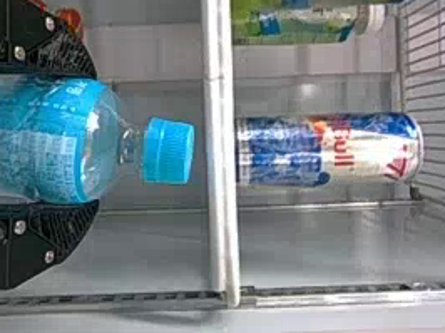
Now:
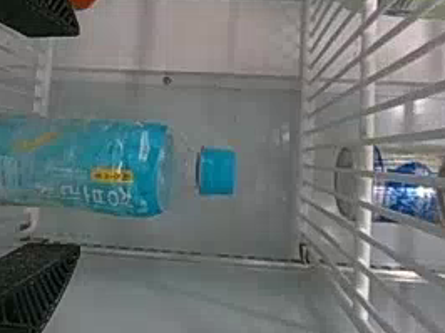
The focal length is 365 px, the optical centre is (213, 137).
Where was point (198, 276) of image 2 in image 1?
[143, 222]
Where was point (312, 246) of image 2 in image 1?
hidden
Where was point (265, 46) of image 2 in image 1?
[181, 57]
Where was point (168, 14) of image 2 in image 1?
[108, 39]
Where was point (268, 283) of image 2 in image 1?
[188, 221]
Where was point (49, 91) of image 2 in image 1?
hidden
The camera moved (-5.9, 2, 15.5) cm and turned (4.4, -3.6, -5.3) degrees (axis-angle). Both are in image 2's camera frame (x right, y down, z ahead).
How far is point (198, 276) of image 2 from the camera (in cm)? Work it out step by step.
Same point in image 1: (143, 222)
Lens distortion: small
Without the rotation = (143, 222) rotated by (-4.4, 3.6, 5.3) degrees = (156, 245)
Shift in x = 156 - 198 = -42 px
Pixels from centre = 156 - 213 = -57 px
Depth = (focal length * move right - pixels from centre * move ahead) / shift = (365 * (-5.9) - (-57) * 15.5) / (-42) = (-2153.5 - (-883.5)) / (-42) = -1270 / (-42) = 30.2 cm
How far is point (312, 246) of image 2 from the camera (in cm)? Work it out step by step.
Same point in image 1: hidden, so can't triangulate
Estimated depth: about 33.3 cm
